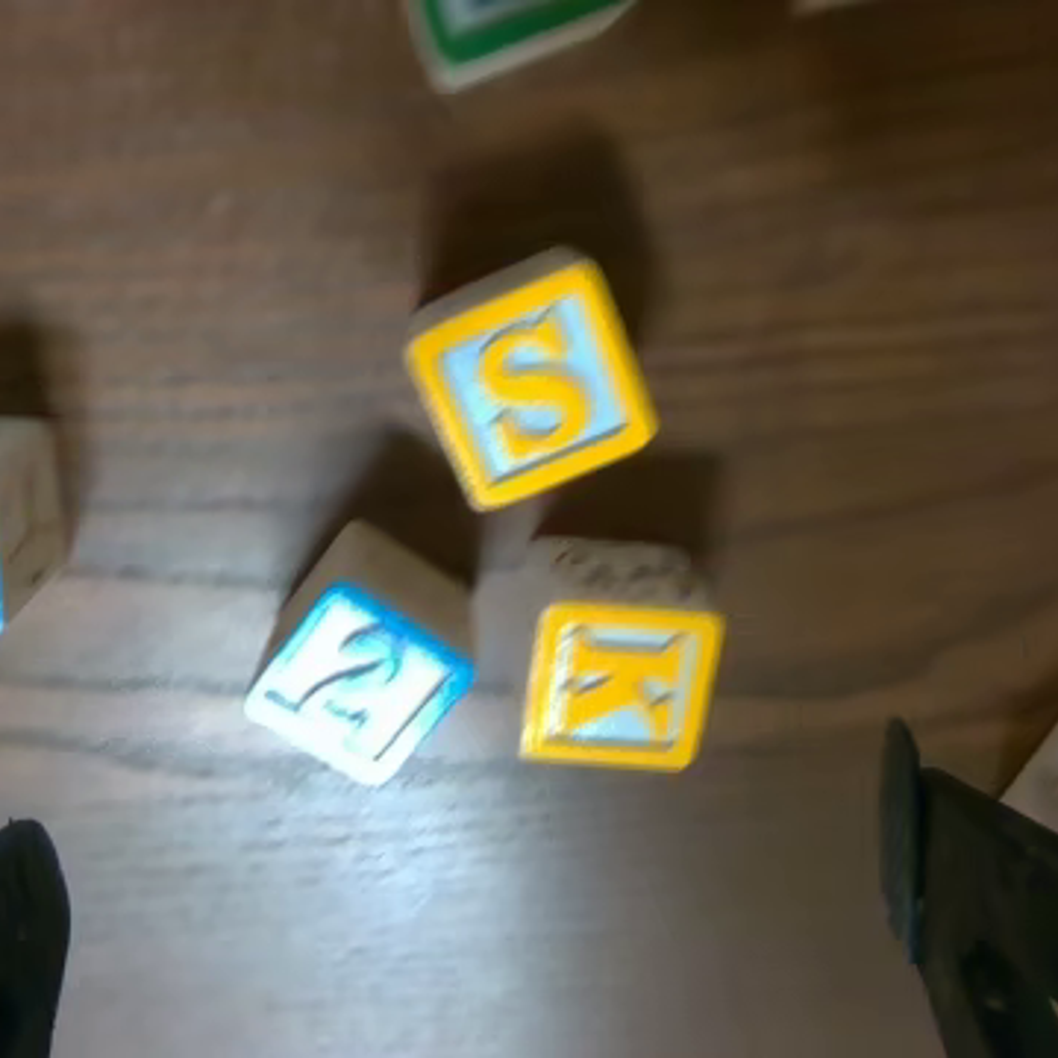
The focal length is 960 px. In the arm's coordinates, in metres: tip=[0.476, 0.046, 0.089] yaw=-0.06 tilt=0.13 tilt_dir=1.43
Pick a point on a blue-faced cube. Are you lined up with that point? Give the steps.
Blue-faced cube: pixel (368, 674)
Going straight down, the gripper lands at: (444, 588)
Offset right in the picture ≈ -0.012 m
Offset up in the picture ≈ -0.011 m
Picture right, in the arm's axes = (cos(yaw), sin(yaw)) = (cos(-0.06), sin(-0.06)) = (0.998, -0.060)
Picture up, in the arm's axes = (-sin(yaw), cos(yaw)) = (0.060, 0.998)
Move = offset right × picture right + offset up × picture up = -0.012 × (0.998, -0.060) + (-0.011) × (0.060, 0.998) = (-0.013, -0.010) m
New position = tip + move = (0.476, 0.046) + (-0.013, -0.010) = (0.463, 0.036) m
Length of the move = √((-0.013)² + (-0.010)²) = 0.016 m
Lined up (within 0.02 m)? 0.016 < 0.02, so yes
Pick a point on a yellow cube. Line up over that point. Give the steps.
Yellow cube: pixel (627, 627)
Going straight down, the gripper lands at: (444, 588)
Offset right in the picture ≈ 0.030 m
Offset up in the picture ≈ -0.001 m
Picture right, in the arm's axes = (cos(yaw), sin(yaw)) = (cos(-0.06), sin(-0.06)) = (0.998, -0.060)
Picture up, in the arm's axes = (-sin(yaw), cos(yaw)) = (0.060, 0.998)
Move = offset right × picture right + offset up × picture up = 0.030 × (0.998, -0.060) + (-0.001) × (0.060, 0.998) = (0.030, -0.003) m
New position = tip + move = (0.476, 0.046) + (0.030, -0.003) = (0.506, 0.043) m
Length of the move = √(0.030² + (-0.003)²) = 0.030 m
Lined up to begin with (within 0.02 m)? 0.030 ≥ 0.02, so no
